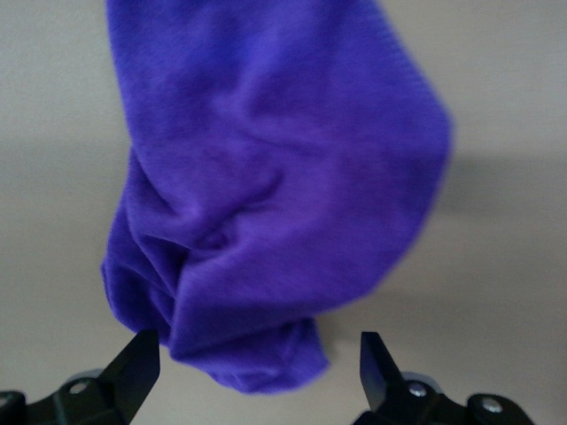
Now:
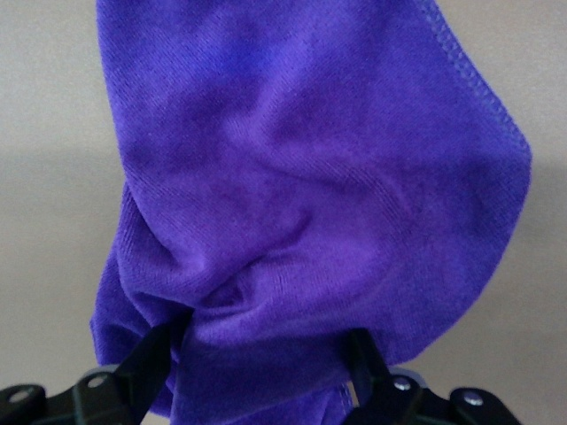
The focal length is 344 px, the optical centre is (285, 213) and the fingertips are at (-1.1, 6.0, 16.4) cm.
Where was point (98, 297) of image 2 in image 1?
[110, 244]
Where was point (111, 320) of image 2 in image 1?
[120, 262]
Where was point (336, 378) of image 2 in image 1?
[305, 310]
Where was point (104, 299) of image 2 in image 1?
[114, 245]
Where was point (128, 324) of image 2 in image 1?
[133, 266]
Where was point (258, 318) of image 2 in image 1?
[242, 254]
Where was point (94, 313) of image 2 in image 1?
[105, 257]
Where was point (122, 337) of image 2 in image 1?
[129, 278]
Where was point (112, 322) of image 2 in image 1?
[121, 264]
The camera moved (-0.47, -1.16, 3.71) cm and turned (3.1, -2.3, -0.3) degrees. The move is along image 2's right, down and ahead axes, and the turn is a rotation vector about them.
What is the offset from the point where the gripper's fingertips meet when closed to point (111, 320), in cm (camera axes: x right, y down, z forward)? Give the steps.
In image 1: (120, 262)
Lens distortion: small
Without the rotation = (120, 262) rotated by (-3.1, 2.3, 0.3) degrees = (135, 279)
Parallax in y = 279 - 320 = -41 px
Pixels from centre = 279 - 213 = 66 px
Depth = (focal length · move down - pixels from centre · move ahead) / parallax = (344 · (-1.16) - 66 · 3.71) / (-41) = (-399.04 - 244.86) / (-41) = -643.9 / (-41) = 15.7 cm
Right of the camera ≈ -8.1 cm
Down from the camera ≈ 4.9 cm
Offset = (right, down, depth) - fingertips = (-8.1, 4.9, 15.7) - (-1.1, 6.0, 16.4) = (-7.0, -1.1, -0.7) cm
Between the fingers? no
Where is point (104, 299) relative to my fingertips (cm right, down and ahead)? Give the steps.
In image 1: (114, 245)
Lens distortion: small
Without the rotation = (114, 245) rotated by (-3.1, 2.3, 0.3) degrees = (130, 262)
Parallax in y = 262 - 299 = -37 px
Pixels from centre = 262 - 213 = 49 px
Depth = (focal length · move down - pixels from centre · move ahead) / parallax = (344 · (-1.16) - 49 · 3.71) / (-37) = (-399.04 - 181.79) / (-37) = -580.83 / (-37) = 15.7 cm
Right of the camera = (x - centre x) · depth / focal length = (104 - 285) · 15.7 / 344 = -8.3 cm
Down from the camera = (y - centre y) · depth / focal length = (299 - 213) · 15.7 / 344 = 3.9 cm
Offset = (right, down, depth) - fingertips = (-8.3, 3.9, 15.7) - (-1.1, 6.0, 16.4) = (-7.2, -2.1, -0.7) cm
Between the fingers? no
